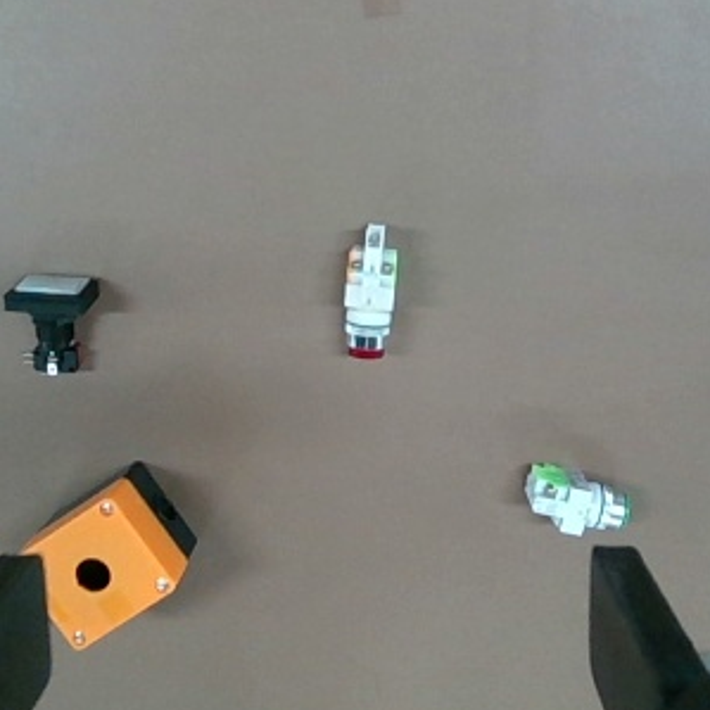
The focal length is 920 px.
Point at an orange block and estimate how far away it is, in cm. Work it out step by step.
Location: (115, 556)
Opposite edges: (74, 509), (146, 610)
Span in pixels = √((146 - 74)² + (610 - 509)²) = 124 px
Actual span ≈ 7.6 cm
Depth = focal length × actual span / span in pixels = 920 × 7.6 / 124 = 56.4 cm
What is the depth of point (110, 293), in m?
0.60
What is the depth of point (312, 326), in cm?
60.0
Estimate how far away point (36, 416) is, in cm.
61.3
